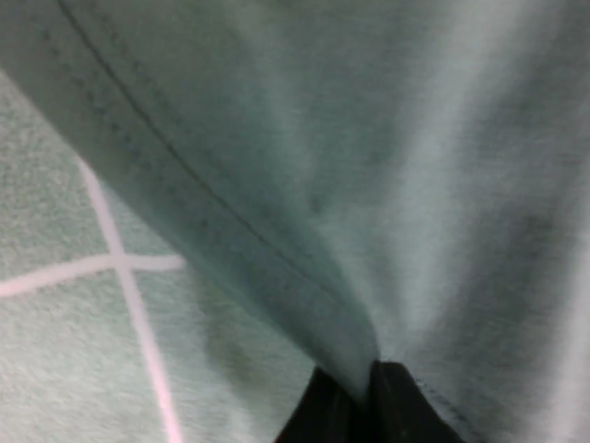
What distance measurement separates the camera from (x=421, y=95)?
104mm

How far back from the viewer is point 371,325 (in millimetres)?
119

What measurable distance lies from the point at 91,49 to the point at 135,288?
0.040 meters

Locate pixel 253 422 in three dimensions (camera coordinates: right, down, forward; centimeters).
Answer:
(-0.8, 3.9, 12.3)

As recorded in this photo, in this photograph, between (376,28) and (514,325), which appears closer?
(376,28)

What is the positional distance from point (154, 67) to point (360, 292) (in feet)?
0.170

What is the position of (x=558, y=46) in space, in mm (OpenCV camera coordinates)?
(44, -29, 105)

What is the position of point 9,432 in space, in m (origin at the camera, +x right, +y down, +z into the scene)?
(-0.051, 0.038, 0.117)

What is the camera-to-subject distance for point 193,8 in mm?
99

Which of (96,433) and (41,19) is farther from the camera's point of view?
(96,433)

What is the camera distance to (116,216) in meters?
0.108

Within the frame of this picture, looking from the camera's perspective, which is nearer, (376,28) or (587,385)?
(376,28)

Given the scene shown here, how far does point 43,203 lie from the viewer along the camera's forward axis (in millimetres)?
106

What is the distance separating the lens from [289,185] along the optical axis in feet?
0.357

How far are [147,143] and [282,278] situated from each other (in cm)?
3.2

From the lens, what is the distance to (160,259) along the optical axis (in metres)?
0.111

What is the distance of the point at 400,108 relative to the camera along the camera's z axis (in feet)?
0.343

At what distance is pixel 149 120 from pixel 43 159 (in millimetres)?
17

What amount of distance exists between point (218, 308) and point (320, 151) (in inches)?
1.33

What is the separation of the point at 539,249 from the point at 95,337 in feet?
0.270

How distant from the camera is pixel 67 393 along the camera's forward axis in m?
0.116
